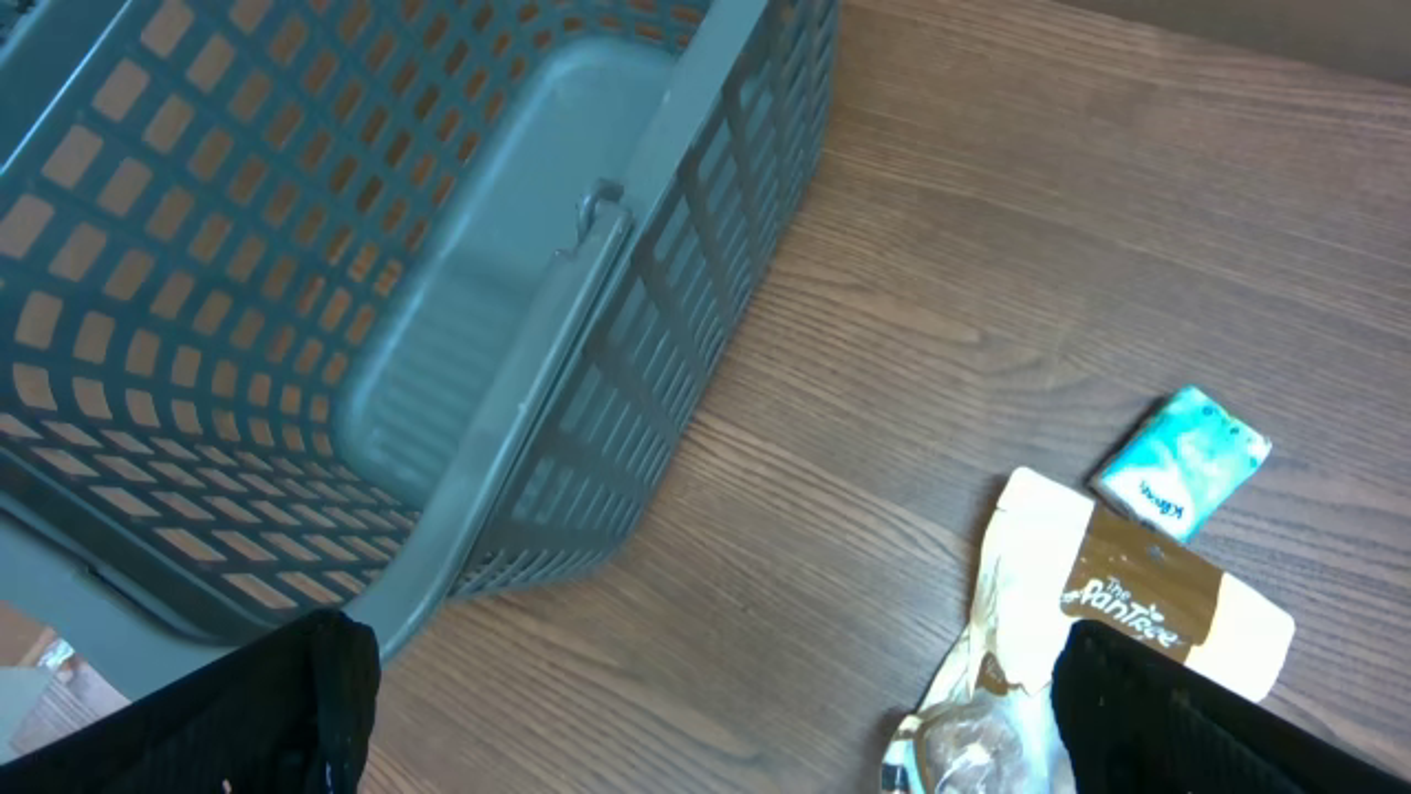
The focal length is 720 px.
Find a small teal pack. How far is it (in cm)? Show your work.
Position in the image: (1193, 453)
Opposite edges: (1134, 517), (1229, 415)
Size in pixels = sqrt((1229 - 1134)^2 + (517 - 415)^2) = 139 px
Physical size: about 7.5 cm
Distance from the camera = focal length * physical size / size in pixels = 720 * 7.5 / 139 = 38.8 cm
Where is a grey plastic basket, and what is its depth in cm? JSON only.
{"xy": [393, 221], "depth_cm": 47.2}
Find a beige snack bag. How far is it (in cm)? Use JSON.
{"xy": [1074, 565], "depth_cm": 35.8}
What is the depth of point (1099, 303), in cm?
43.9
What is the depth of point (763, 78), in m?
0.270
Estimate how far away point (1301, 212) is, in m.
0.430
